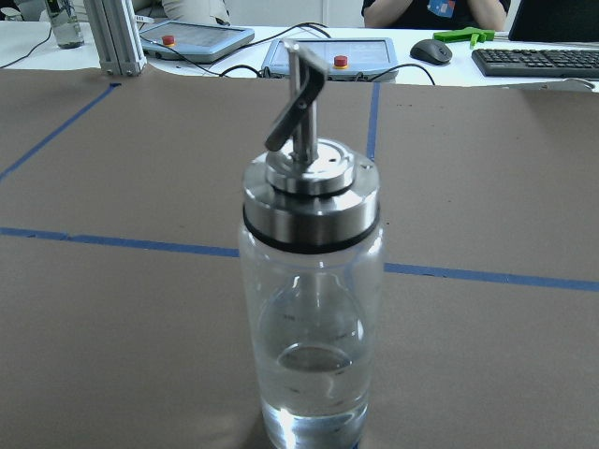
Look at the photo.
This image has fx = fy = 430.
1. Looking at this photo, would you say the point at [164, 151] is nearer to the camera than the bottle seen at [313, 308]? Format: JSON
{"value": false}
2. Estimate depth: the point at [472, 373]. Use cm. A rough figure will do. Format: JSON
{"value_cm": 28}
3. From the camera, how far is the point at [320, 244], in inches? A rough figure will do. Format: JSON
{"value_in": 6}
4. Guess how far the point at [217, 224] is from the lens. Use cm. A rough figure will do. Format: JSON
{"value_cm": 40}
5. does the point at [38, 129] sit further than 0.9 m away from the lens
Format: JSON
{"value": false}
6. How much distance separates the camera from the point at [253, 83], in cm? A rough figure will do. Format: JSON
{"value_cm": 68}
